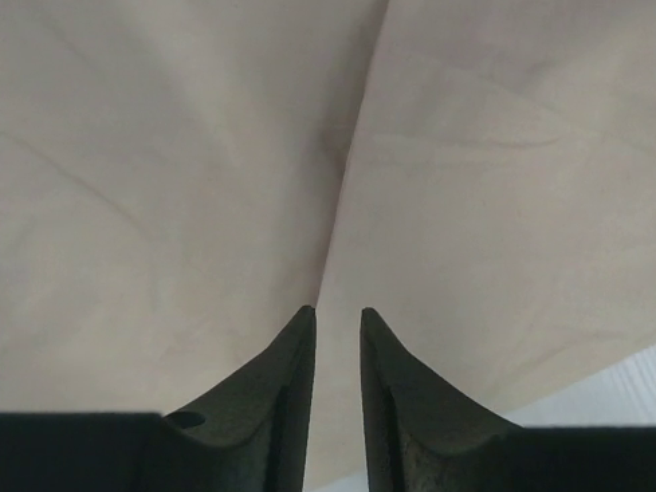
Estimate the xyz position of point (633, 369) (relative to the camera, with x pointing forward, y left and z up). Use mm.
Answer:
(333, -199, -80)

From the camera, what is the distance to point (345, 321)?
308mm

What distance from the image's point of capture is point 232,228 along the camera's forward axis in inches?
10.96

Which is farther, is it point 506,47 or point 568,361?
point 568,361

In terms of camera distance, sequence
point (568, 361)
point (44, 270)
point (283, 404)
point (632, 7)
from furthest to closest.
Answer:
point (568, 361)
point (44, 270)
point (632, 7)
point (283, 404)

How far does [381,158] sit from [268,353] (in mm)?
176

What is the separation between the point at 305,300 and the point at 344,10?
0.154m

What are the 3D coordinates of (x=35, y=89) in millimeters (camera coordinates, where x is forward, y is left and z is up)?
(242, 135, 72)

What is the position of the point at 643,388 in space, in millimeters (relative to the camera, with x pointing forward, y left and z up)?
(341, -210, -95)

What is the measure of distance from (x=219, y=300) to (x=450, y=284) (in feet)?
0.433

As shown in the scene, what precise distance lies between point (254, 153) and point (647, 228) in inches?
8.67

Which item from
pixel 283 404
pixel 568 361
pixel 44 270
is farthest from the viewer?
pixel 568 361

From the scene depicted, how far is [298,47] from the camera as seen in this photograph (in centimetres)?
23.9

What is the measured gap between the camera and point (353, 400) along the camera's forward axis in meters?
0.336

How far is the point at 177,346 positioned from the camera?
312 millimetres

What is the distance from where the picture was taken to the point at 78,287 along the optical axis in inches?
11.47

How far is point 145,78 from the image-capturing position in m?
0.242

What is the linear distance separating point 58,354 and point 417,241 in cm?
22.1

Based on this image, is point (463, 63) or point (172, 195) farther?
point (172, 195)

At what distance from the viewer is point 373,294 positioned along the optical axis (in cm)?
30.0

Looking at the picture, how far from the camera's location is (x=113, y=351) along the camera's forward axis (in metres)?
0.312

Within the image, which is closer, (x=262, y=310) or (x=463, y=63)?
(x=463, y=63)

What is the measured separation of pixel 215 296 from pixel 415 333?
0.119 meters
